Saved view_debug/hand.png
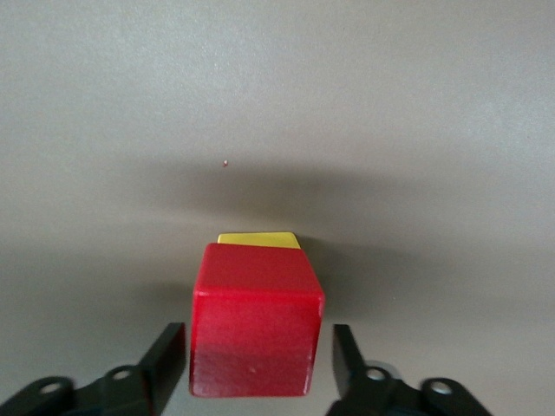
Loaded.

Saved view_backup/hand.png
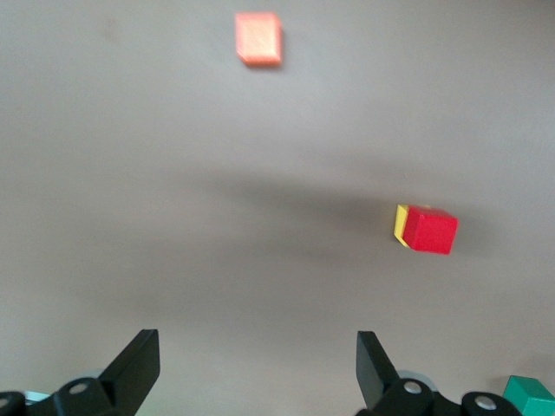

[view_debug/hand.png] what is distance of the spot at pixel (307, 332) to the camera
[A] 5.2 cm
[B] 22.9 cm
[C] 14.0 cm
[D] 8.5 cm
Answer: [C]
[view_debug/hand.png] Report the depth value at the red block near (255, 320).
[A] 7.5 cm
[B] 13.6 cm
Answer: [B]
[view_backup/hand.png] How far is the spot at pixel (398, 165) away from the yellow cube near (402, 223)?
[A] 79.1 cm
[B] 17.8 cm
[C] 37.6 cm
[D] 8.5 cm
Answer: [D]
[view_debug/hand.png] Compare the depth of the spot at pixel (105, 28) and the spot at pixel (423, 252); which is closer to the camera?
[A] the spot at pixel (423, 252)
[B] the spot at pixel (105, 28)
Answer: [B]
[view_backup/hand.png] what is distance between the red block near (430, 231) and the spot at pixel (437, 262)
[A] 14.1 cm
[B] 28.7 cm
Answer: [A]
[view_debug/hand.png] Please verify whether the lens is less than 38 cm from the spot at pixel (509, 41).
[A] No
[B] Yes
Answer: [B]
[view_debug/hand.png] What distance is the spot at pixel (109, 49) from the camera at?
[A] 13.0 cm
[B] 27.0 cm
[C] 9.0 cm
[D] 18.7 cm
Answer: [D]
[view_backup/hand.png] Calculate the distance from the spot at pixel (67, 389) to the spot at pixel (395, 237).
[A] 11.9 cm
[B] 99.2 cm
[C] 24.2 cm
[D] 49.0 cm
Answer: [D]
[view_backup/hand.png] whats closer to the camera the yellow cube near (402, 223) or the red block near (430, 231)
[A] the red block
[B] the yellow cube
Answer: [A]
